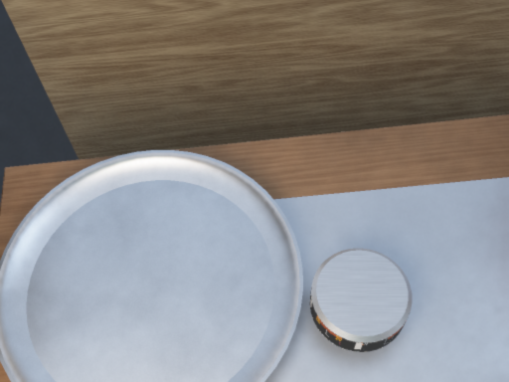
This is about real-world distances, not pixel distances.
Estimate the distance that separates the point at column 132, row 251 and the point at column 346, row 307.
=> 8.1 inches.
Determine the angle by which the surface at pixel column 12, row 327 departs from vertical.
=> 61 degrees.
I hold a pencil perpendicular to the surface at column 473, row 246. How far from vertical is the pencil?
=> 0 degrees.
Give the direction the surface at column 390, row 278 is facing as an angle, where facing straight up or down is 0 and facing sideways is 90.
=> 0 degrees.
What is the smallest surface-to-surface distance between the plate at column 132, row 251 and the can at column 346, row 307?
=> 0.3 inches.
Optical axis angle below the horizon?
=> 59 degrees.
